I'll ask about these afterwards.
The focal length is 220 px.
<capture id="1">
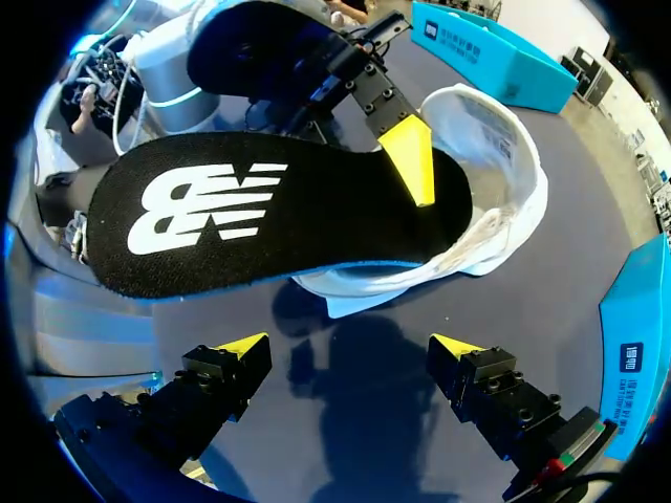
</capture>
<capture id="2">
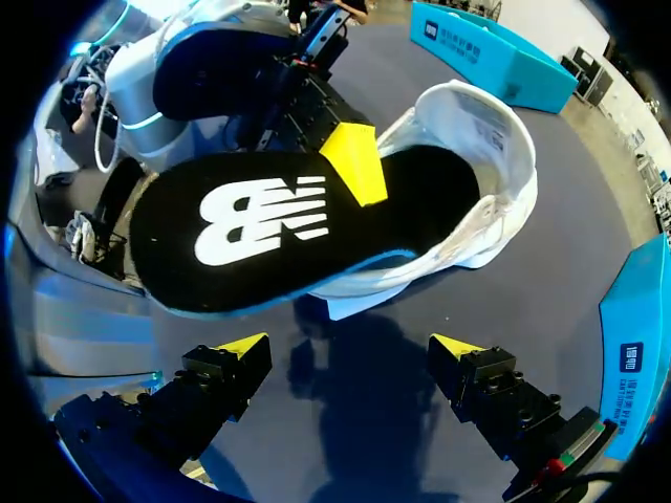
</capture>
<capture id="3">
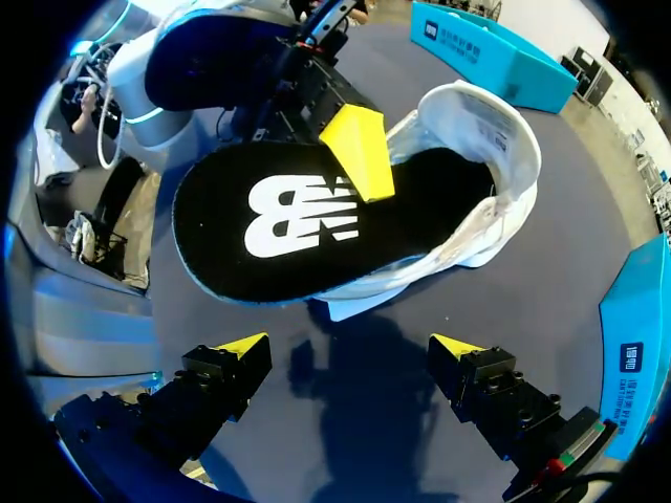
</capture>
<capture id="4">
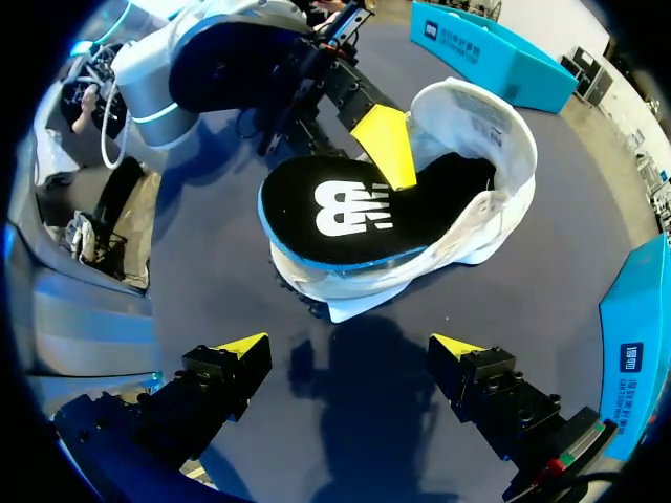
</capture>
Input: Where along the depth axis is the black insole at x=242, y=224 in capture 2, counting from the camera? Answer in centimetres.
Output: about 6.0 cm
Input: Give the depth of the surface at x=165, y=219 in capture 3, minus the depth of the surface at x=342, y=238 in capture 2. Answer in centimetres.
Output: 16.6 cm
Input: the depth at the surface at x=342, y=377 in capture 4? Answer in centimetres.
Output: about 18.4 cm
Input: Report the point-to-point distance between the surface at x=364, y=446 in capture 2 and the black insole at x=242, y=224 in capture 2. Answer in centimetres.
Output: about 22.9 cm
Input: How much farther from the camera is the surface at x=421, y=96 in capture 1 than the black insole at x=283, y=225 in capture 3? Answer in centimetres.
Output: 21.7 cm
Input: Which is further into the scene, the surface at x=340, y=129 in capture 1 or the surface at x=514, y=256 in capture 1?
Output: the surface at x=340, y=129 in capture 1
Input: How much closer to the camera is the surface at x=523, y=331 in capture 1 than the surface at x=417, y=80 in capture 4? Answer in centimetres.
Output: 12.0 cm
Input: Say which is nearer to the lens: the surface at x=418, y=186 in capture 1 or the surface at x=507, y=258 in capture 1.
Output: the surface at x=418, y=186 in capture 1
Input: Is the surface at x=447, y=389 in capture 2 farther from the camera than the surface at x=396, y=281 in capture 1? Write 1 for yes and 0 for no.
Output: 0
